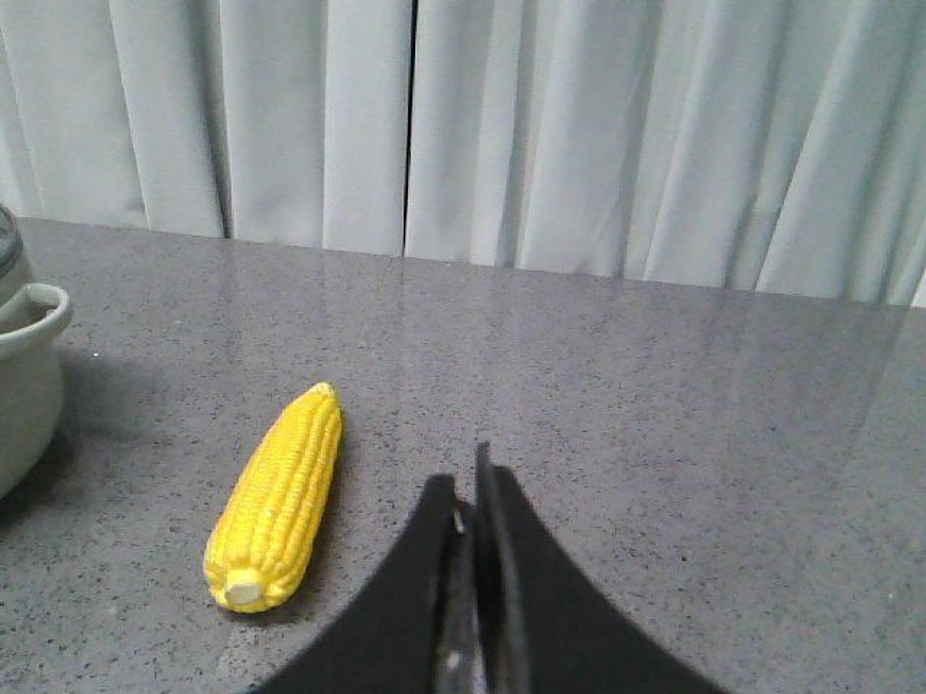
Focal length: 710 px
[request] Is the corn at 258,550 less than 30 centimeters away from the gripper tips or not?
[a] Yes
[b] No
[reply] [a] Yes
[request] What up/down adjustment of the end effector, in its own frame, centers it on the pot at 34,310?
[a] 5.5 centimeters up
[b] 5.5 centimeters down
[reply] [b] 5.5 centimeters down
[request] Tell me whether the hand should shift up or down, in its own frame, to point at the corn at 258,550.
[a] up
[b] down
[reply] [b] down
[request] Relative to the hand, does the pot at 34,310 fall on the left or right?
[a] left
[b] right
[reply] [a] left
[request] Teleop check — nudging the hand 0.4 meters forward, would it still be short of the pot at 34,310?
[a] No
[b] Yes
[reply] [a] No
